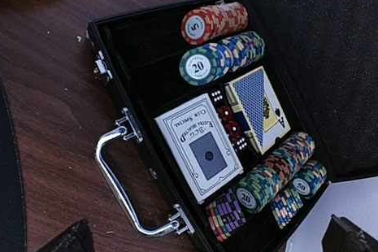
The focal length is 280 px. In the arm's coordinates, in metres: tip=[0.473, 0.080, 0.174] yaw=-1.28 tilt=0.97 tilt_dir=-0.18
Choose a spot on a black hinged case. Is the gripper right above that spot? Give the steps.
Black hinged case: at (350, 45)
Going straight down, the gripper lands at: (110, 216)
Offset right in the image ≈ 0.209 m
Offset up in the image ≈ 0.174 m
Image right, in the arm's axes = (cos(yaw), sin(yaw)) = (cos(-1.28), sin(-1.28)) = (0.287, -0.958)
Image up, in the arm's axes = (-sin(yaw), cos(yaw)) = (0.958, 0.287)
Move = offset right * image right + offset up * image up = 0.209 * (0.287, -0.958) + 0.174 * (0.958, 0.287) = (0.227, -0.150) m
New position = tip + move = (0.473, 0.080) + (0.227, -0.150) = (0.700, -0.070) m
Distance to move = sqrt(0.227^2 + (-0.150)^2) = 0.272 m
Lined up (within 0.02 m)? 0.272 >= 0.02, so no
